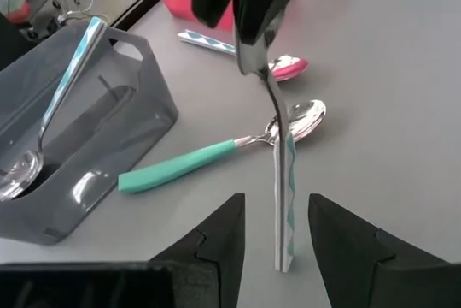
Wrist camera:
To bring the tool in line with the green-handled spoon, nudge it left.
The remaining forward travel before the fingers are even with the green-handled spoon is 12.6 cm.
